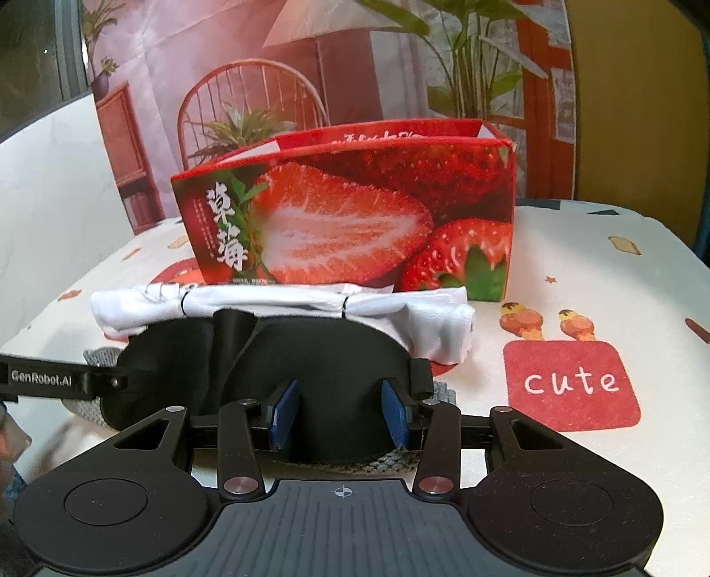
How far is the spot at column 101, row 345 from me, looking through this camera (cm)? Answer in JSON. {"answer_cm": 30}
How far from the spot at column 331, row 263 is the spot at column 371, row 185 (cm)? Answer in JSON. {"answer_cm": 8}
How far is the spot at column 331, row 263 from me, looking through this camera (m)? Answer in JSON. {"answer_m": 0.28}
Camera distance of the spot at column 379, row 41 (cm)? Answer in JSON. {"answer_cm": 47}
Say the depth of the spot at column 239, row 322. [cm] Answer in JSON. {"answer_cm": 20}
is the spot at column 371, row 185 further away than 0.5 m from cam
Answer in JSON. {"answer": false}
